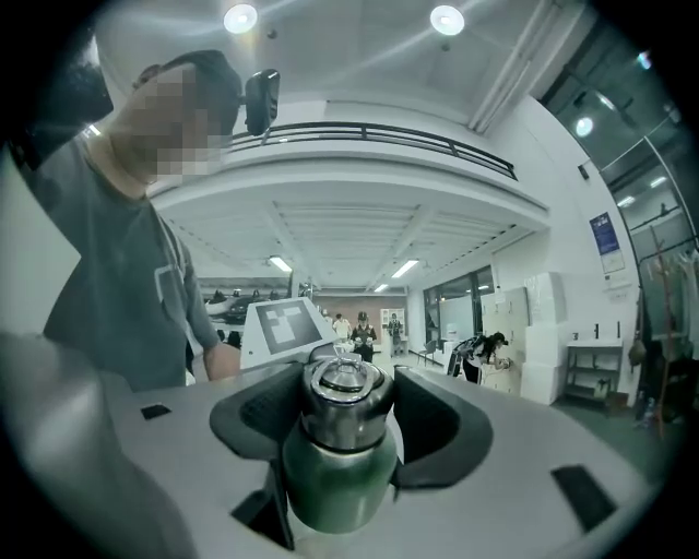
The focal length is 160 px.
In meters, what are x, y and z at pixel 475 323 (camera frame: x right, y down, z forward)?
(3.187, 0.923, 3.457)

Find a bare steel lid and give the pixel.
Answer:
(344, 399)

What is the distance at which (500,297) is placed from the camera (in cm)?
216.9

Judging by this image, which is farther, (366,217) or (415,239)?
(415,239)

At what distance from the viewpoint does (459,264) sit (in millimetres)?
3884

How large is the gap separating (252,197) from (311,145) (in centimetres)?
85.1

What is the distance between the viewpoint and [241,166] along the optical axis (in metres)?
1.403

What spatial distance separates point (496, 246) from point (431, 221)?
167.0 centimetres

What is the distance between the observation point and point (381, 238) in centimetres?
288.3

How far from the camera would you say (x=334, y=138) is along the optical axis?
5.492 ft

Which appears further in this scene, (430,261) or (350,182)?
(430,261)

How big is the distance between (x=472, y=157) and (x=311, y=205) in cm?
258.5

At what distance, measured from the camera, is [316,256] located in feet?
11.789

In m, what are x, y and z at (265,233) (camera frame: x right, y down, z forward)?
(-1.344, -0.884, 2.491)

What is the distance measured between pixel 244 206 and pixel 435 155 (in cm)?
233.3

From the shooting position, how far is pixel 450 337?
3.845 m

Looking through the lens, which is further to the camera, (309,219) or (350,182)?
(309,219)

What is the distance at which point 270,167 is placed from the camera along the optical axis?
1.423 meters
